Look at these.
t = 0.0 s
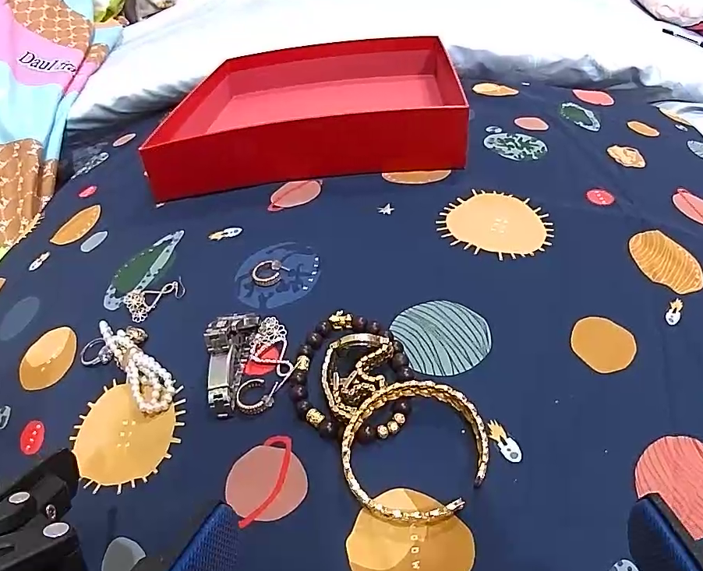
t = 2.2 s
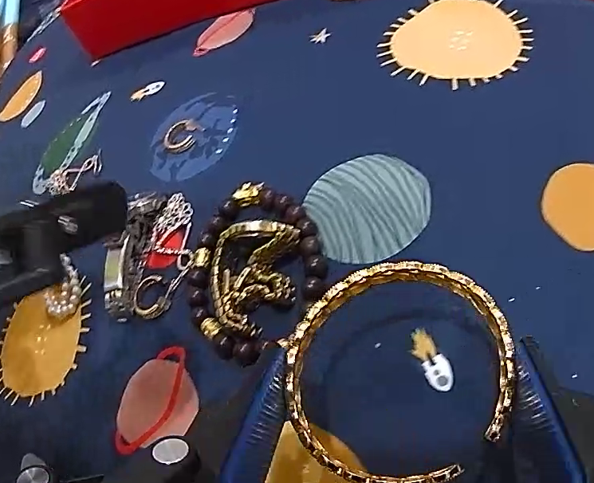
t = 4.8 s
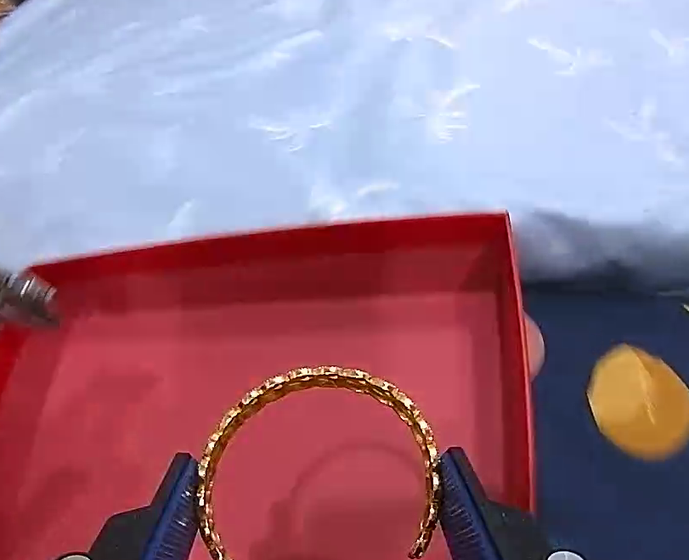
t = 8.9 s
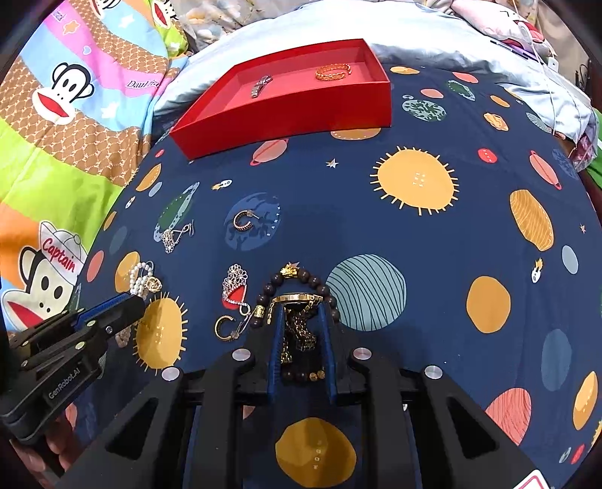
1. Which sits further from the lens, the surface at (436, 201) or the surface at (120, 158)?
The surface at (120, 158).
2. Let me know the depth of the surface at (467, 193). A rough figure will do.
Approx. 14 cm.
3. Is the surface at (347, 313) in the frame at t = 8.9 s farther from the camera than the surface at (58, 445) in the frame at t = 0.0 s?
Nope.
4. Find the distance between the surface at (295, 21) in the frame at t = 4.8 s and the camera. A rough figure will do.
Approx. 35 cm.
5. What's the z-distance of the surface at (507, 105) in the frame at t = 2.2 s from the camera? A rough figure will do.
Approx. 18 cm.
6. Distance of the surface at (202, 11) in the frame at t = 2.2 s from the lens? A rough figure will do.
Approx. 28 cm.
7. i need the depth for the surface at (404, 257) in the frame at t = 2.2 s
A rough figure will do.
Approx. 16 cm.
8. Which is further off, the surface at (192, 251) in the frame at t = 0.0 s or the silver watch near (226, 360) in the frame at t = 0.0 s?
The surface at (192, 251) in the frame at t = 0.0 s.
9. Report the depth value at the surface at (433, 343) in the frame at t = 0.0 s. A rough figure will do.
Approx. 22 cm.
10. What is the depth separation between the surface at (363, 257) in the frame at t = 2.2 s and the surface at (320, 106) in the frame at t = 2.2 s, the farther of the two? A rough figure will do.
Approx. 4 cm.
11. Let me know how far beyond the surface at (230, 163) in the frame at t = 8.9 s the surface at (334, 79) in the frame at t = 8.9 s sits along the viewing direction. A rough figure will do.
Approx. 5 cm.
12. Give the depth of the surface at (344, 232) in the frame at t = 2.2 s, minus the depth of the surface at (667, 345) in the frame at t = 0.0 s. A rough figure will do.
-3 cm.
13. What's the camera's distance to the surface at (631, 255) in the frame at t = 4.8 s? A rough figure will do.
Approx. 20 cm.
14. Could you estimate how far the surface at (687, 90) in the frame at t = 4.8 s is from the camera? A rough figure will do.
Approx. 24 cm.
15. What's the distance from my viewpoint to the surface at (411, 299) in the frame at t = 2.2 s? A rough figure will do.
Approx. 15 cm.
